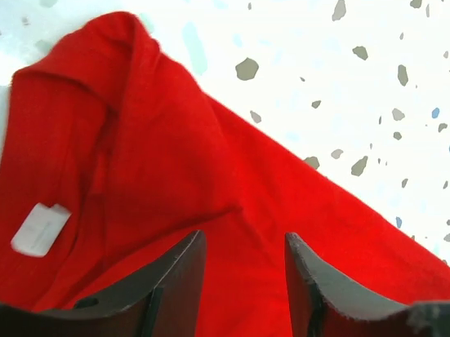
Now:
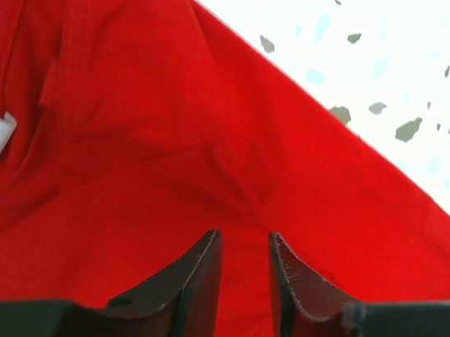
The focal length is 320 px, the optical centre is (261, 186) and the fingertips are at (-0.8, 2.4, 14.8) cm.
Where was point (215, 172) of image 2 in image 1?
[236, 225]
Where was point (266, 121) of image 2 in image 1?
[265, 178]
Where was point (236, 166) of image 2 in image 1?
[249, 217]
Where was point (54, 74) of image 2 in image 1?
[102, 167]
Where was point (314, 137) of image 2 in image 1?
[299, 184]
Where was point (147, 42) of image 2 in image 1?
[182, 135]
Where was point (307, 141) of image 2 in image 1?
[294, 188]
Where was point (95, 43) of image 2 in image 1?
[141, 140]
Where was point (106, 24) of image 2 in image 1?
[151, 125]
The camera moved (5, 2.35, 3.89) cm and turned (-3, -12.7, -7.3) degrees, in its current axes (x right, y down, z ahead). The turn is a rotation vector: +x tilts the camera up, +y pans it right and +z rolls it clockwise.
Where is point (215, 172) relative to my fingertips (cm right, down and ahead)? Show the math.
Match in image 1: (236, 225)
Lens distortion: small
Without the rotation = (236, 225) rotated by (3, 12.7, 7.3) degrees = (303, 209)
Disparity in x = 303 - 215 = 88 px
Pixels from centre = 303 - 261 = 42 px
Depth = (focal length * move right - pixels from centre * move ahead) / disparity = (320 * 5 - 42 * 3.89) / 88 = (1600 - 163.38) / 88 = 1436.62 / 88 = 16.3 cm
Right of the camera = (x - centre x) * depth / focal length = (215 - 261) * 16.3 / 320 = -2.3 cm
Down from the camera = (y - centre y) * depth / focal length = (172 - 186) * 16.3 / 320 = -0.7 cm
Offset = (right, down, depth) - fingertips = (-2.3, -0.7, 16.3) - (-0.8, 2.4, 14.8) = (-1.5, -3.1, 1.5) cm
Between the fingers? no
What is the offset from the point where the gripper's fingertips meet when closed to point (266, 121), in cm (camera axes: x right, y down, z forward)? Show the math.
Match in image 1: (265, 178)
Lens distortion: small
Without the rotation = (265, 178) rotated by (3, 12.7, 7.3) degrees = (339, 166)
Disparity in x = 339 - 266 = 73 px
Pixels from centre = 339 - 261 = 78 px
Depth = (focal length * move right - pixels from centre * move ahead) / disparity = (320 * 5 - 78 * 3.89) / 73 = (1600 - 303.42) / 73 = 1296.58 / 73 = 17.8 cm
Right of the camera = (x - centre x) * depth / focal length = (266 - 261) * 17.8 / 320 = 0.3 cm
Down from the camera = (y - centre y) * depth / focal length = (121 - 186) * 17.8 / 320 = -3.6 cm
Offset = (right, down, depth) - fingertips = (0.3, -3.6, 17.8) - (-0.8, 2.4, 14.8) = (1.1, -6.0, 3.0) cm
Between the fingers? no
